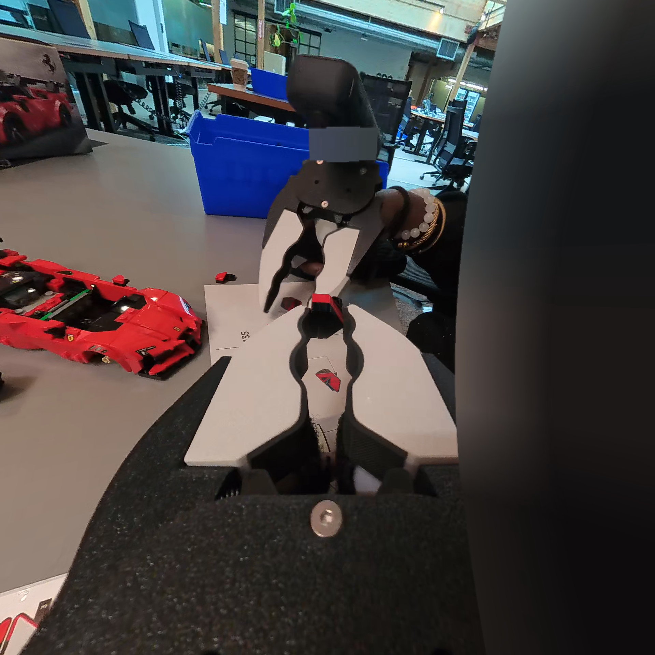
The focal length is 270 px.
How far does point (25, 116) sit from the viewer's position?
422 mm

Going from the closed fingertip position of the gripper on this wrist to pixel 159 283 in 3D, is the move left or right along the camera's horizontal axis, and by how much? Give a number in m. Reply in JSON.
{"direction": "left", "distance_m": 0.165}

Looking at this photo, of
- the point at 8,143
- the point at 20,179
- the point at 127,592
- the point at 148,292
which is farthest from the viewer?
the point at 8,143

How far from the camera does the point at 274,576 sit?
1.70 inches

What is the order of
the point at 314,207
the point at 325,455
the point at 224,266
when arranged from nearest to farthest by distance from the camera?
1. the point at 325,455
2. the point at 314,207
3. the point at 224,266

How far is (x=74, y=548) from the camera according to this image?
122 mm

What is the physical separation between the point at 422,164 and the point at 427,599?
559.7 cm

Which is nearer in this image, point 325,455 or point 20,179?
point 325,455

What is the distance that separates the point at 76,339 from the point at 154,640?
19.8cm

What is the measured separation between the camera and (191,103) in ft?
13.610

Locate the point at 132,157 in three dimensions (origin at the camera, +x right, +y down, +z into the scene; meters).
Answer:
(-0.391, -0.341, 0.550)

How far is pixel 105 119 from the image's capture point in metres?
2.573

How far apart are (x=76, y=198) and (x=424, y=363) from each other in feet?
1.656

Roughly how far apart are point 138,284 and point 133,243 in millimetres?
87

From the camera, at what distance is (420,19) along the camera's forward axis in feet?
16.377

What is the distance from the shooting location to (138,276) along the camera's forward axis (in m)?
0.272

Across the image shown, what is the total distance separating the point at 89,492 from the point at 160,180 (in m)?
0.513

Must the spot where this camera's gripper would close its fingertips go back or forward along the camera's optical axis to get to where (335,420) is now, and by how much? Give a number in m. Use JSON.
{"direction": "forward", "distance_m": 0.046}

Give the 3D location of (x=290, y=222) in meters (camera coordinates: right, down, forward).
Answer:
(-0.032, -0.092, 0.242)

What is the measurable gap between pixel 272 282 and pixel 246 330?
0.158 ft

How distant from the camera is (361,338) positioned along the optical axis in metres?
0.103

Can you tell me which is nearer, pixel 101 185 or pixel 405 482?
pixel 405 482

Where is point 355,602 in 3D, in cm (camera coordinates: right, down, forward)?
(0.4, 4.1, 4.1)

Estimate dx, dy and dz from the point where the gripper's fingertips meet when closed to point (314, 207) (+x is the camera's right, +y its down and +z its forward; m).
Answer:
(-0.011, -0.095, 0.094)

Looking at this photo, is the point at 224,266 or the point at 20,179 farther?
the point at 20,179

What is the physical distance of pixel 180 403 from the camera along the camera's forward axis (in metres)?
0.078

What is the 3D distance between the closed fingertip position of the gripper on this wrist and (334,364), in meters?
0.094
